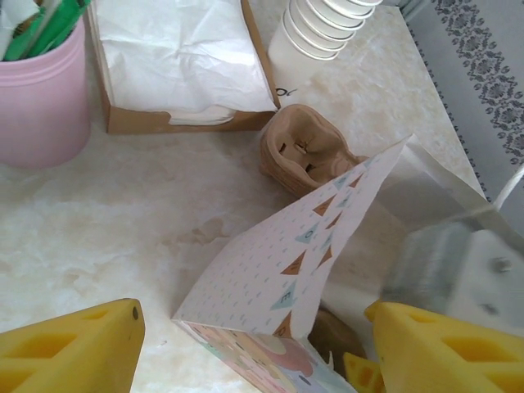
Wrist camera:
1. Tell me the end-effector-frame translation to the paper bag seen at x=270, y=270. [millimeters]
right by 7, down by 50 and forward by 85
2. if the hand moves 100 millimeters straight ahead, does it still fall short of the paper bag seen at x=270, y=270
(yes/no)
no
